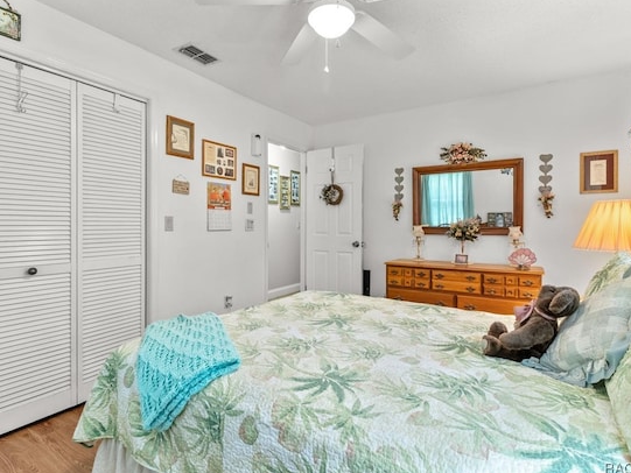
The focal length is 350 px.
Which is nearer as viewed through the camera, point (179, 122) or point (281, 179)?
point (179, 122)

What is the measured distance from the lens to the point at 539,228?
3330mm

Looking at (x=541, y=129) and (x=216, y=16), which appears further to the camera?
(x=541, y=129)

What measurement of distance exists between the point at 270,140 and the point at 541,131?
108 inches

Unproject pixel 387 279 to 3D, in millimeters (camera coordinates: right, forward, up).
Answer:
(754, 3678, -442)

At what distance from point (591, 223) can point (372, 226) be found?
7.11 feet

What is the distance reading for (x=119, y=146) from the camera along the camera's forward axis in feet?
8.56

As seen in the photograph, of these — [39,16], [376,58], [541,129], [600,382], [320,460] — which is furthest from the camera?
[541,129]

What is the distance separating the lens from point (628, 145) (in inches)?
116

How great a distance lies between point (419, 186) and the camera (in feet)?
12.8

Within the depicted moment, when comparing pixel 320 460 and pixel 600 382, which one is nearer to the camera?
pixel 320 460

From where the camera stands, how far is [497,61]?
2793 millimetres

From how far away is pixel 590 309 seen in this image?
1.29m

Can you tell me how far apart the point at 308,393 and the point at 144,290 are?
2.17 m

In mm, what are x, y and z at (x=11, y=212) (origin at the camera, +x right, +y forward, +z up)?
(-1771, 2065, 140)

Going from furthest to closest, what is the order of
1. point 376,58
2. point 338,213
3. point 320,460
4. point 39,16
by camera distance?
point 338,213 > point 376,58 > point 39,16 > point 320,460

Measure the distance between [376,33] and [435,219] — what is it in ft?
7.71

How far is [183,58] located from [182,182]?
0.99 m

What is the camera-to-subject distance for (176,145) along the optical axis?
2.98m

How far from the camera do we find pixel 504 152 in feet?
11.4

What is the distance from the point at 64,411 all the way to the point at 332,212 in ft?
10.3

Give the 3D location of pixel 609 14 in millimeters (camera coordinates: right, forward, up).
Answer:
(1816, 2162, 1373)

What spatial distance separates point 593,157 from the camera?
122 inches
